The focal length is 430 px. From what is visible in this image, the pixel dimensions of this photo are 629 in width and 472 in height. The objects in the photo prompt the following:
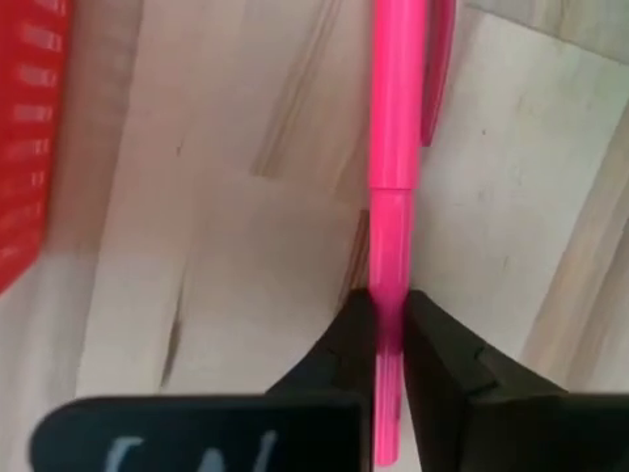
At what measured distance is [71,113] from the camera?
10.1cm

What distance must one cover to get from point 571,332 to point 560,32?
0.252ft

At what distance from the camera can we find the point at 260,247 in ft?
0.352

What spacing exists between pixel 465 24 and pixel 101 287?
0.356ft

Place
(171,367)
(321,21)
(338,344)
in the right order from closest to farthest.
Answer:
(338,344) < (321,21) < (171,367)

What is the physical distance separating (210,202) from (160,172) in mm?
13

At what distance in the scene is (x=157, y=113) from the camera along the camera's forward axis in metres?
0.101

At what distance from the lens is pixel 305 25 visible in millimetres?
96

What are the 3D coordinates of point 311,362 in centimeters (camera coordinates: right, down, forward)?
(0.0, 2.0, 6.8)

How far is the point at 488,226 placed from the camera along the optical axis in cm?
10.4

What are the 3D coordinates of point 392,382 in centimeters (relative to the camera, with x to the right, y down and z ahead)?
(1.9, 3.6, 10.3)

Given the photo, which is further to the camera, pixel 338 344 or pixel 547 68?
pixel 547 68

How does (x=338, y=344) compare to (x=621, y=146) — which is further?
(x=621, y=146)

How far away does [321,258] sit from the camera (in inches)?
4.23

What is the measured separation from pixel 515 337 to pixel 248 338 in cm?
7.2

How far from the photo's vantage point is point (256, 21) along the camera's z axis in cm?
9.6

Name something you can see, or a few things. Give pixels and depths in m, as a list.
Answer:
- pink marker (396, 144): 0.091 m

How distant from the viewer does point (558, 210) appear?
0.336 ft
